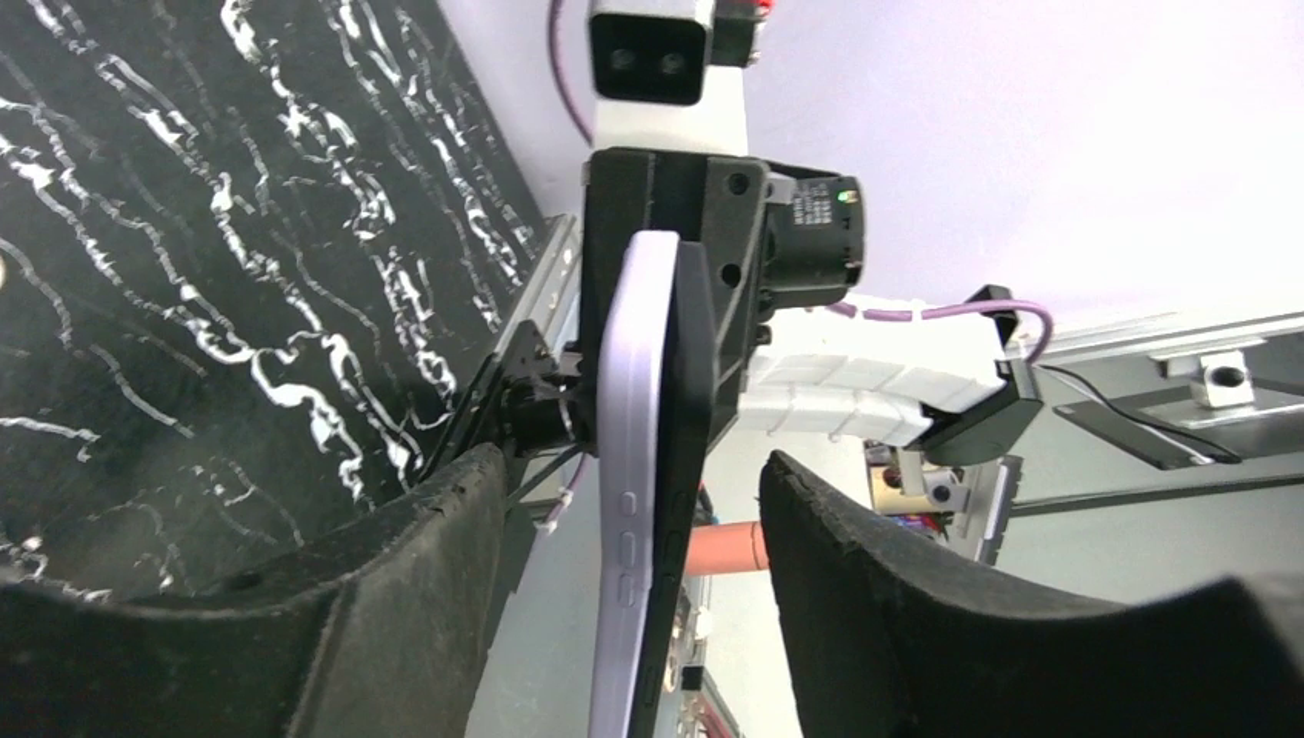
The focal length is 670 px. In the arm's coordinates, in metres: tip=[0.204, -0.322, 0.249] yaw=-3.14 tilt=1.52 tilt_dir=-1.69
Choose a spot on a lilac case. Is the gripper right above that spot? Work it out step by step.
Lilac case: pixel (628, 463)
Going straight down, the gripper lands at: (629, 454)
Offset right in the image ≈ -0.004 m
Offset up in the image ≈ -0.005 m
Image right, in the arm's axes = (cos(yaw), sin(yaw)) = (cos(-3.14), sin(-3.14)) = (-1.000, -0.002)
Image up, in the arm's axes = (-sin(yaw), cos(yaw)) = (0.002, -1.000)
Move = offset right × image right + offset up × image up = -0.004 × (-1.000, -0.002) + (-0.005) × (0.002, -1.000) = (0.004, 0.005) m
Goal = tip + move = (0.204, -0.322) + (0.004, 0.005) = (0.208, -0.317) m
Distance to move = √(0.004² + 0.005²) = 0.006 m
Lined up (within 0.02 m)? 0.006 < 0.02, so yes
